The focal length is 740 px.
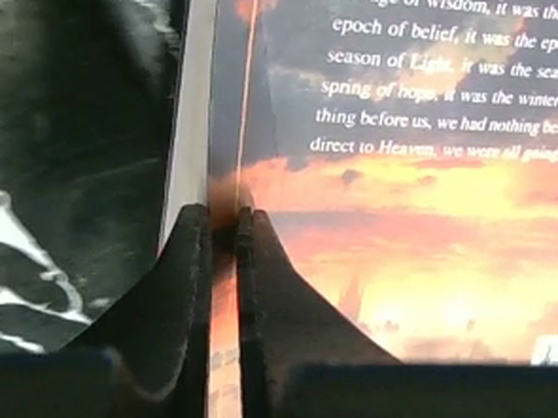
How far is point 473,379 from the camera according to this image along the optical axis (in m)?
0.036

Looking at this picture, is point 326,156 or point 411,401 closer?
point 411,401

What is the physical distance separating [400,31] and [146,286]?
0.253ft

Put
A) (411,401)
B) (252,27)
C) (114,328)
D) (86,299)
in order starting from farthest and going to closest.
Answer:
(86,299), (252,27), (114,328), (411,401)

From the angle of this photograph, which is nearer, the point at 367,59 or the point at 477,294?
the point at 367,59

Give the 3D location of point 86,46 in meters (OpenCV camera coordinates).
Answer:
(-0.041, -0.034, 0.151)

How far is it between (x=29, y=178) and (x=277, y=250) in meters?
0.071

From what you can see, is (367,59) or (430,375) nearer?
(430,375)

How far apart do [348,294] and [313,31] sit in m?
0.062

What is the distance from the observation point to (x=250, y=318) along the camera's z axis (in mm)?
93

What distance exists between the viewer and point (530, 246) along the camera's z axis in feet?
0.590

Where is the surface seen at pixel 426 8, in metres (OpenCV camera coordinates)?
(0.030, -0.040, 0.146)

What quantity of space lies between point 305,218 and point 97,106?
51 millimetres

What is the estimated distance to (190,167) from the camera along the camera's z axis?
0.158 metres

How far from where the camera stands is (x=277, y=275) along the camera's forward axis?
10.7cm

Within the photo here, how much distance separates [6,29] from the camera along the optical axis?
0.475 ft

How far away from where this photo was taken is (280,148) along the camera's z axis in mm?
152

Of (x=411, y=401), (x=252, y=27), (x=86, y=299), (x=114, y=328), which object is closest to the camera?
(x=411, y=401)

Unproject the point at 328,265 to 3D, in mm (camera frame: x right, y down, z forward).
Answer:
(11, 12, 168)

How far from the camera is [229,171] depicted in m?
0.152

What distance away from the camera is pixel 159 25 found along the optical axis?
0.502ft

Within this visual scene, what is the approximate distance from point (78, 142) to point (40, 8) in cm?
3.1
